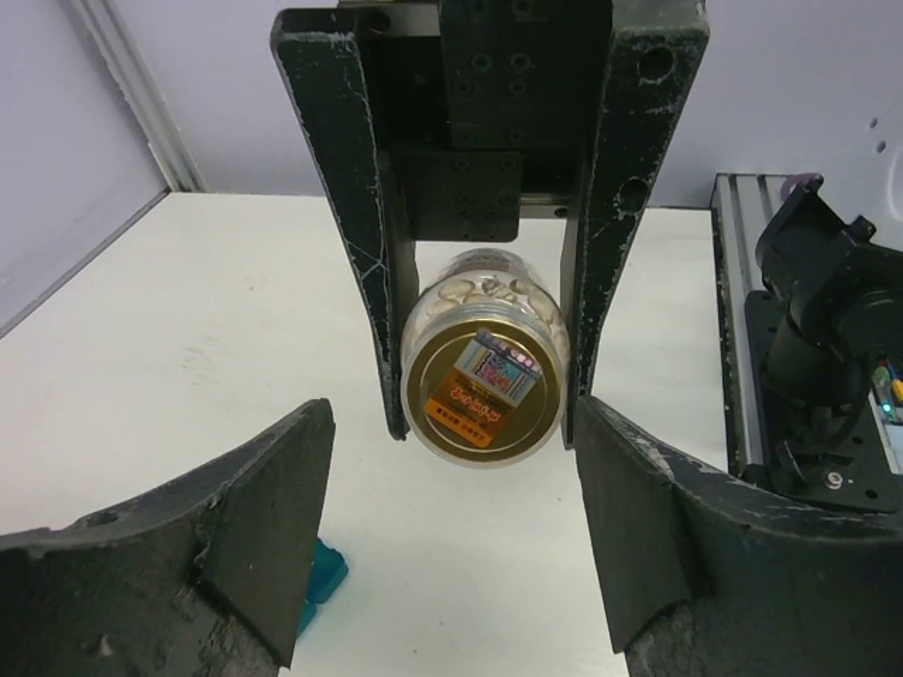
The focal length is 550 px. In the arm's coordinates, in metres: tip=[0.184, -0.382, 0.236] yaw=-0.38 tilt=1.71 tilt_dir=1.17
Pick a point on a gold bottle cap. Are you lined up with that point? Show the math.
Gold bottle cap: at (484, 381)
Spot straight below the gripper: (451, 408)
Gap right in the image ≈ 0.012 m
Gap up in the image ≈ -0.010 m (measured parallel to the ground, though from here the point appears above the landing spot)
Image right, in the arm's axes = (cos(yaw), sin(yaw)) = (cos(-0.38), sin(-0.38)) = (0.929, -0.371)
Image up, in the arm's axes = (-sin(yaw), cos(yaw)) = (0.371, 0.929)
Move = gap right · image right + gap up · image up = 0.012 · (0.929, -0.371) + (-0.010) · (0.371, 0.929) = (0.007, -0.014) m
Goal = tip + move = (0.184, -0.382) + (0.007, -0.014) = (0.191, -0.396) m
Length of the move = √(0.007² + (-0.014)²) = 0.016 m
Lined up (within 0.02 m)? 0.016 < 0.02, so yes
